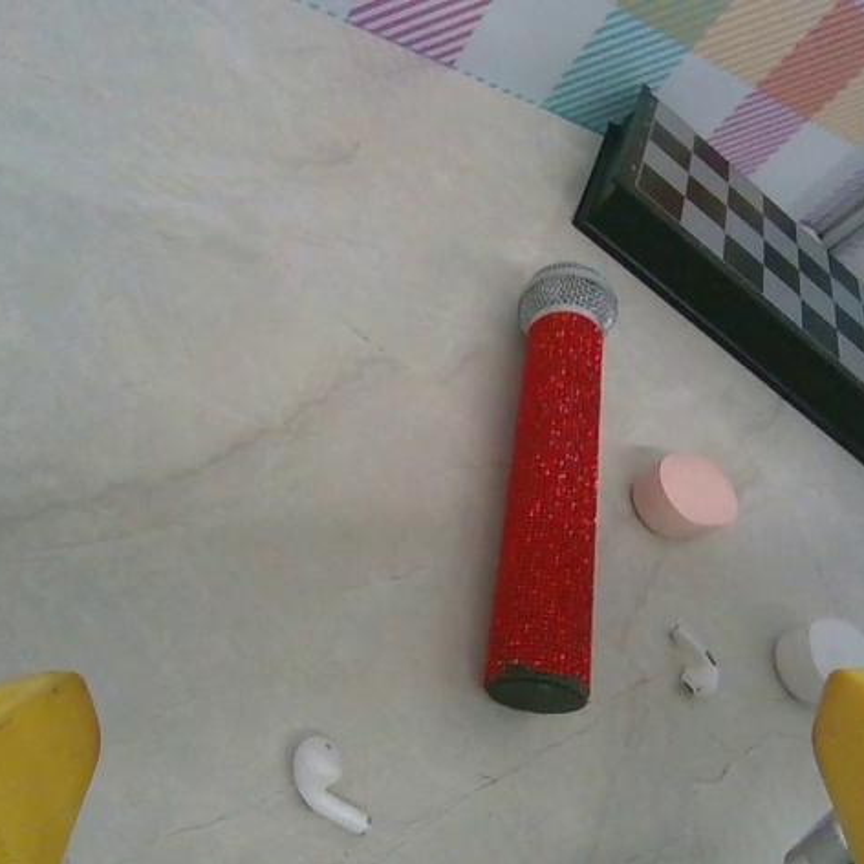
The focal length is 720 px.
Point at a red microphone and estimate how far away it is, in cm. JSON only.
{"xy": [555, 515], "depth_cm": 28.7}
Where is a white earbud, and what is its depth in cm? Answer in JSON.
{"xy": [315, 767], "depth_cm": 21.8}
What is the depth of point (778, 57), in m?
0.60
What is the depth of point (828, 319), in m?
0.54
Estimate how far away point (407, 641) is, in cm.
26.6
